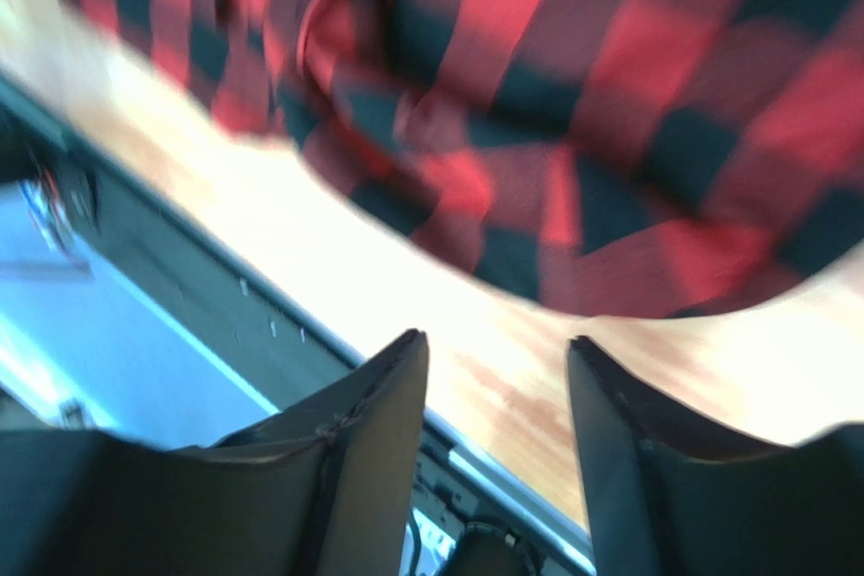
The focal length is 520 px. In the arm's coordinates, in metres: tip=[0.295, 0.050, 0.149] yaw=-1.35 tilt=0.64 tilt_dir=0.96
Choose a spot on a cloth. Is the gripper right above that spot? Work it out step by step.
Cloth: pixel (638, 153)
Where the gripper would land: (588, 251)
Error right in the image ~ 0.007 m
Error up in the image ~ 0.034 m
Image right, in the arm's axes = (cos(yaw), sin(yaw)) = (cos(-1.35), sin(-1.35)) = (0.219, -0.976)
Image up, in the arm's axes = (-sin(yaw), cos(yaw)) = (0.976, 0.219)
Move = error right * image right + error up * image up = 0.007 * (0.219, -0.976) + 0.034 * (0.976, 0.219) = (0.035, 0.001) m
Goal = tip + move = (0.295, 0.050) + (0.035, 0.001) = (0.330, 0.051) m
Length of the move = sqrt(0.035**2 + 0.001**2) = 0.035 m
Lined up (within 0.02 m)? 0.035 >= 0.02, so no
